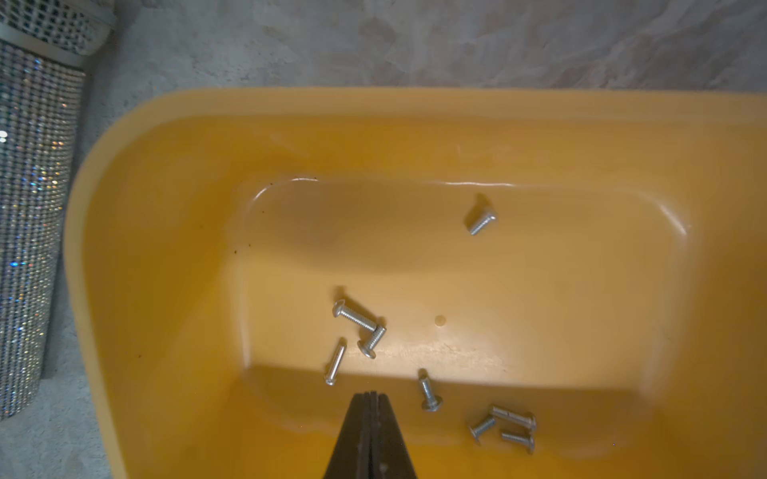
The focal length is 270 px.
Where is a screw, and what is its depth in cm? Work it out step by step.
Location: (342, 310)
Edges: (334, 306), (374, 322)
Size in pixels = √((374 - 334)² + (322 - 306)²) = 43 px
True size ≈ 2.2 cm
Depth = focal length × true size / size in pixels = 270 × 2.2 / 43 = 13.8 cm
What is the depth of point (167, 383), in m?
0.106
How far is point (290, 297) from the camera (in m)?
0.139
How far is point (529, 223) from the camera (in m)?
0.121
